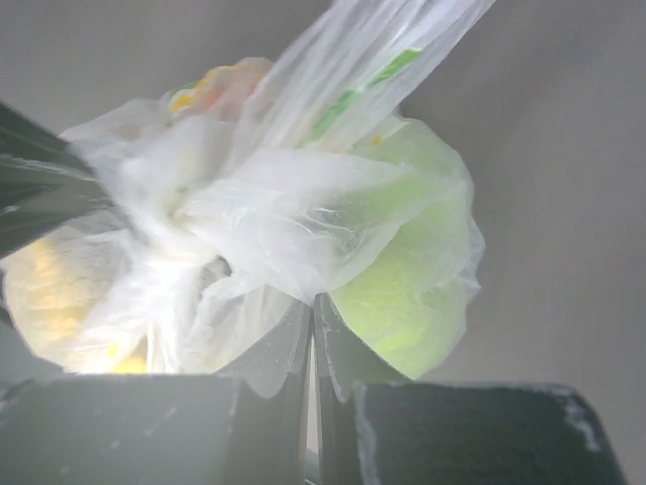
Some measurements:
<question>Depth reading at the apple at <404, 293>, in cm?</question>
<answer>20.7 cm.</answer>
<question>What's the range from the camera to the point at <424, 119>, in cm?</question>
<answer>26.0 cm.</answer>
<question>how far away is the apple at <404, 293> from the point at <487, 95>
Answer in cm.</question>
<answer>14.5 cm.</answer>
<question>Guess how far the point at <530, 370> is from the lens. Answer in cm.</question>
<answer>27.9 cm.</answer>
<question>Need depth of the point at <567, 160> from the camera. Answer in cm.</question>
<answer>25.3 cm.</answer>
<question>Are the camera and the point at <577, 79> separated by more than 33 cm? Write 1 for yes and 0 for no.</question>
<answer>0</answer>
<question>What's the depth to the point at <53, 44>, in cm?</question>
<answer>28.3 cm.</answer>
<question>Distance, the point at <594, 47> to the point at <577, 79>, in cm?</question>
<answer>2.0 cm.</answer>
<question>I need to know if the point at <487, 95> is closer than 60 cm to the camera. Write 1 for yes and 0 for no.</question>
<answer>1</answer>
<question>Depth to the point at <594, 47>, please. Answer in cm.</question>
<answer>24.1 cm.</answer>
